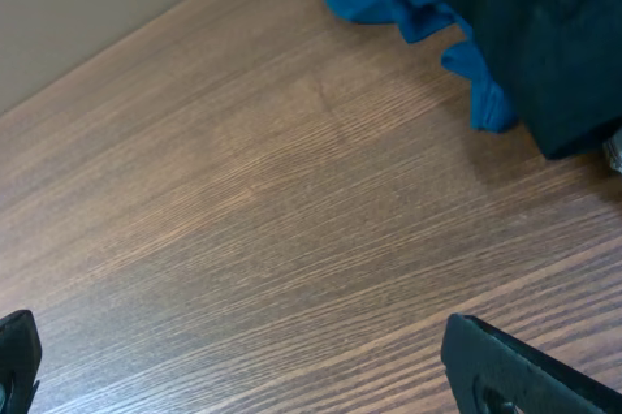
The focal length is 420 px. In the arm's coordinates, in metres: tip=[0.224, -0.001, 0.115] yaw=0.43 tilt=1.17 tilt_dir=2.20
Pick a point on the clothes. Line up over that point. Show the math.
Clothes: at (566, 37)
Spot straight below the gripper: below the image
Gap right in the image ~ 0.125 m
Gap up in the image ~ 0.136 m
Image right, in the arm's axes = (cos(yaw), sin(yaw)) = (cos(0.43), sin(0.43)) = (0.909, 0.417)
Image up, in the arm's axes = (-sin(yaw), cos(yaw)) = (-0.417, 0.909)
Move = gap right * image right + gap up * image up = 0.125 * (0.909, 0.417) + 0.136 * (-0.417, 0.909) = (0.057, 0.176) m
New position = tip + move = (0.224, -0.001) + (0.057, 0.176) = (0.281, 0.175) m
Length of the move = sqrt(0.057**2 + 0.176**2) = 0.185 m
Lined up already (within 0.02 m)? 0.185 >= 0.02, so no
